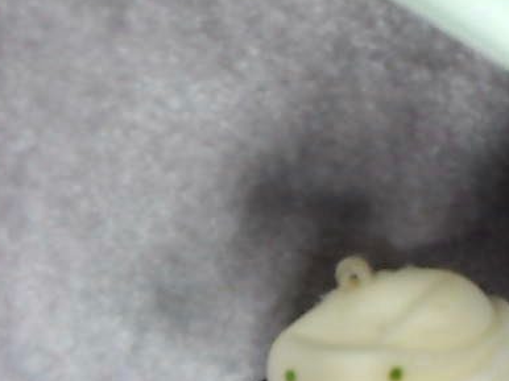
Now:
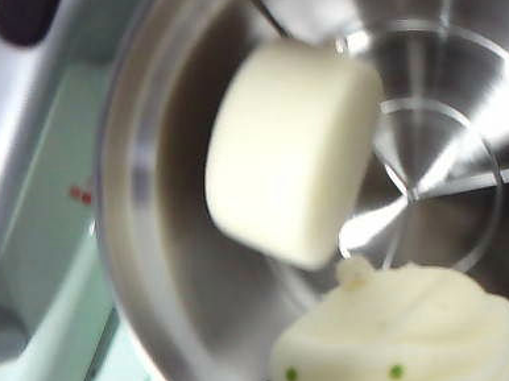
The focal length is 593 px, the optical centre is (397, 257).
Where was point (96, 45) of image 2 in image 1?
out of view
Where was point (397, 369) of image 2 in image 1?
moved
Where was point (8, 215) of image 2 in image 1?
out of view
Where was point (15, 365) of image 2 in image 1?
out of view
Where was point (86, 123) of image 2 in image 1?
out of view
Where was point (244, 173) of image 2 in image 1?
out of view
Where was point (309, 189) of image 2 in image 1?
out of view
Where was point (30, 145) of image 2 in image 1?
out of view
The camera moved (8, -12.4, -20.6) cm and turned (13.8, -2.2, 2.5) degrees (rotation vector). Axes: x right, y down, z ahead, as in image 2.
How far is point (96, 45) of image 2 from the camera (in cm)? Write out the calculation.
Match in image 1: out of view, so can't triangulate
Estimated depth ≈ 18.2 cm
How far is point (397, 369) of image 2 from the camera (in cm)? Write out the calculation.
Match in image 1: it moved, so can't triangulate
Estimated depth ≈ 9.1 cm
